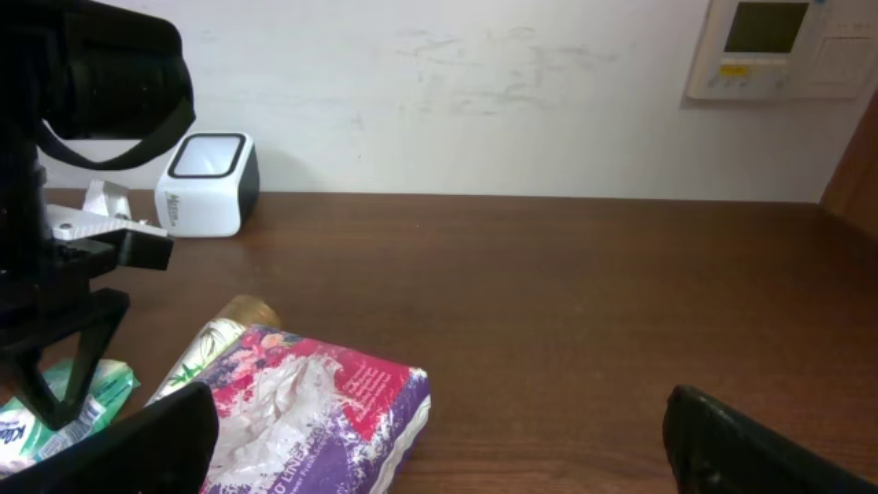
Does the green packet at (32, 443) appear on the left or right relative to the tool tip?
left
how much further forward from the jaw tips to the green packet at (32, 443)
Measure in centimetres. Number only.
10.2
